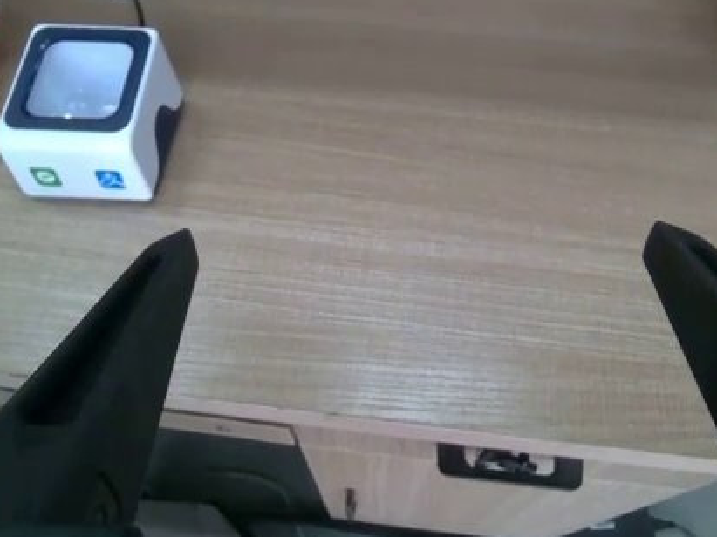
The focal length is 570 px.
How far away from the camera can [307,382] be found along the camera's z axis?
13.67 inches

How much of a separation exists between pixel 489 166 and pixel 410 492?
364 mm

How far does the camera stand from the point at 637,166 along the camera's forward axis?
438mm

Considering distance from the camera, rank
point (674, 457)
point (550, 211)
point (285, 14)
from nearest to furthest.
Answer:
point (674, 457)
point (550, 211)
point (285, 14)

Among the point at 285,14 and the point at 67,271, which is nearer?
the point at 67,271

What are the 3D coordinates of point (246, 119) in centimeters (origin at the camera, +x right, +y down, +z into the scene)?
(-9.0, -12.1, 46.3)

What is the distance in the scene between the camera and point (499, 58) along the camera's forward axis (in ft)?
1.652

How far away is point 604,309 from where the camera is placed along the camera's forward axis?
37.5cm

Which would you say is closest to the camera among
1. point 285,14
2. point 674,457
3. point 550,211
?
point 674,457

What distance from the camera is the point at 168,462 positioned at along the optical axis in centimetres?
99.1

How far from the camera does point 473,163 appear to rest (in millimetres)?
440

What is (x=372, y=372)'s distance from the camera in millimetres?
351

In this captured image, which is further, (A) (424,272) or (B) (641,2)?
(B) (641,2)

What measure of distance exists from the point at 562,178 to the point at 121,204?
33.0 cm

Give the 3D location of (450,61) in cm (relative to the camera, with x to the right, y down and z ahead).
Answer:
(8.2, -18.4, 50.2)

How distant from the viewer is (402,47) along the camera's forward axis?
512mm

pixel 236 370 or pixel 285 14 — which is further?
pixel 285 14

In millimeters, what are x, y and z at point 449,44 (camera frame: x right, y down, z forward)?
(83, -204, 514)

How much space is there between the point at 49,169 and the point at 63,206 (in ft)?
0.100

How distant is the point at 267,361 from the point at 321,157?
17.1cm

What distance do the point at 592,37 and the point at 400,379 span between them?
38.1cm

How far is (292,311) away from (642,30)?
0.426m

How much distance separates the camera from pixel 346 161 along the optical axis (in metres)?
0.440
